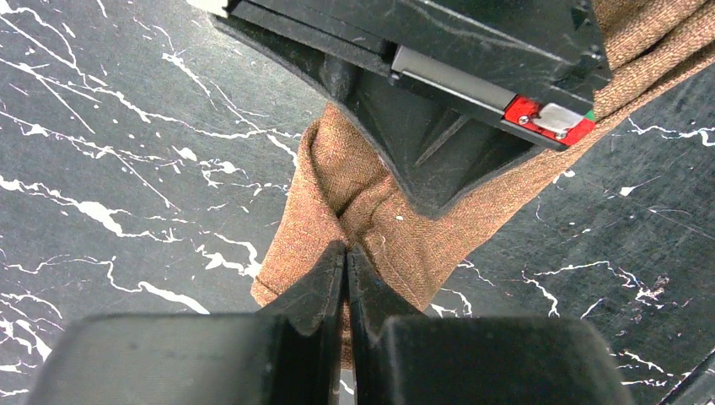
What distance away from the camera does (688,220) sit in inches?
6.92

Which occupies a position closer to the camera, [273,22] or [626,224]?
[273,22]

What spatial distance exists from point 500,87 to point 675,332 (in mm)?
209

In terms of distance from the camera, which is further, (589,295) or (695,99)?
(589,295)

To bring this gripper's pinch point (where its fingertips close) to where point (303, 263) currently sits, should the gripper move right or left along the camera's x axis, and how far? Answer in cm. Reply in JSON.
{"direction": "left", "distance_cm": 2.1}

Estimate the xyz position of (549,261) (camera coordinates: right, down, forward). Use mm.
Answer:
(104, 29, 190)

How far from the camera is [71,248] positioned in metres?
0.215

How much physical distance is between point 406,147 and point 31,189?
21.4cm

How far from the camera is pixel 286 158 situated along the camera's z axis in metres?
0.184

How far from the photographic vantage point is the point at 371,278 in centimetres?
10.3

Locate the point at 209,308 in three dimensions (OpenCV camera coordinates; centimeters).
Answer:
(-8.6, 6.2, 22.1)

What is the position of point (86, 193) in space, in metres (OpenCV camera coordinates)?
(-0.148, -0.007, 0.202)

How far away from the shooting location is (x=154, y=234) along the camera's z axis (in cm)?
20.7

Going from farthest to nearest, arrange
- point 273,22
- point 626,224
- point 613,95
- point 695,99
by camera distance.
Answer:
point 626,224 > point 695,99 > point 613,95 > point 273,22

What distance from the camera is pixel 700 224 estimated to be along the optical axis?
17.6 centimetres

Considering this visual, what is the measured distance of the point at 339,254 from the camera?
0.127 metres

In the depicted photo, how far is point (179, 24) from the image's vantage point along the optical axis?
0.166m

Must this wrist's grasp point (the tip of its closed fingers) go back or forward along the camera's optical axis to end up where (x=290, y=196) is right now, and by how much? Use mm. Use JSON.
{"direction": "forward", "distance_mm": 22}

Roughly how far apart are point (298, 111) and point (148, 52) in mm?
76

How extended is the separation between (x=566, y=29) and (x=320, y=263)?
0.088 metres

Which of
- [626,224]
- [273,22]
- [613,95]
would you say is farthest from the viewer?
[626,224]

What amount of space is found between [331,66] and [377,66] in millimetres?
18

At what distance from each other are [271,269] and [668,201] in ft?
0.645

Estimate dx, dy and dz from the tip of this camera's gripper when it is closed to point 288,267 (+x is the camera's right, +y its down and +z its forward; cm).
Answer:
(-2.9, 1.3, 3.3)

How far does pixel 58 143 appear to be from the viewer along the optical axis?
19.3 centimetres

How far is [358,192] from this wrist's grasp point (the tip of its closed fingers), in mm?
36

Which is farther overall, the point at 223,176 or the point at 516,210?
the point at 223,176
